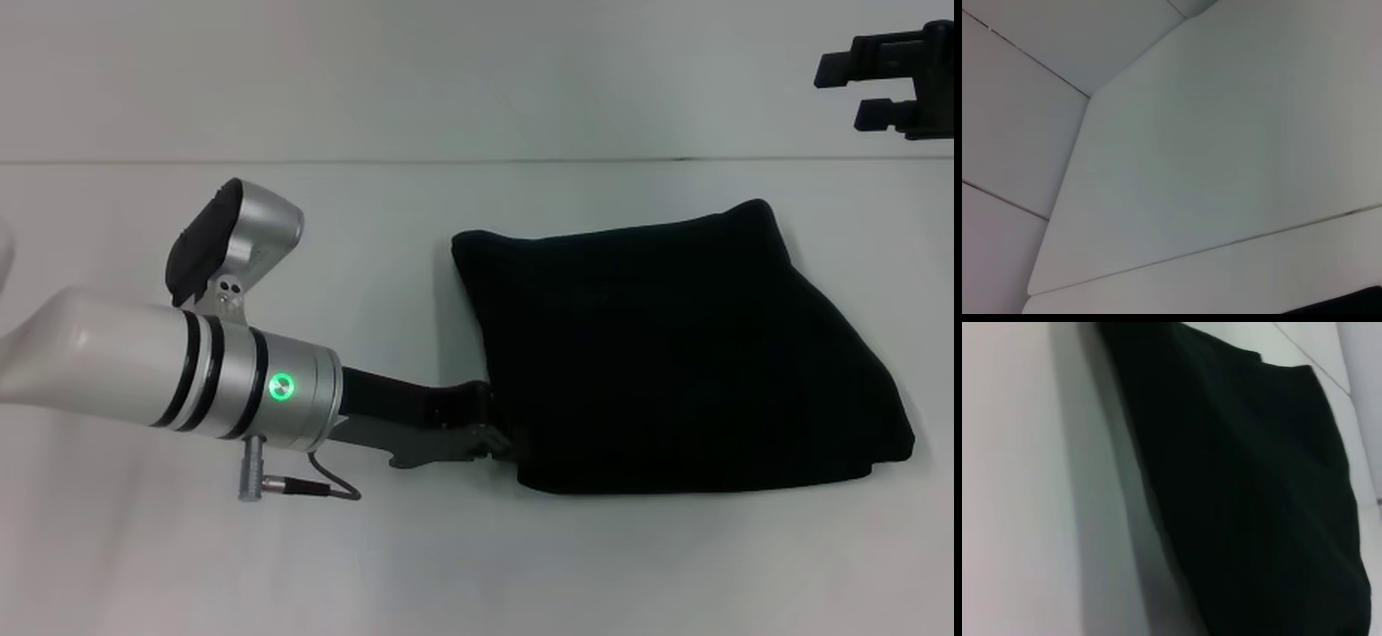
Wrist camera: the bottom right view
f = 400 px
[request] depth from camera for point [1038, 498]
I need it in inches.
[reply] 6.4in
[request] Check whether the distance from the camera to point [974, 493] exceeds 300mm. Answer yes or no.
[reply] no
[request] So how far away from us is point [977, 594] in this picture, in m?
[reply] 0.135m
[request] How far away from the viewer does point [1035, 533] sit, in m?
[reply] 0.158m
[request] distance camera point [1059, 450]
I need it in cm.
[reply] 17.8cm
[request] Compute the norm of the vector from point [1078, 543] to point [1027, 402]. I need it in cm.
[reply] 6.4cm
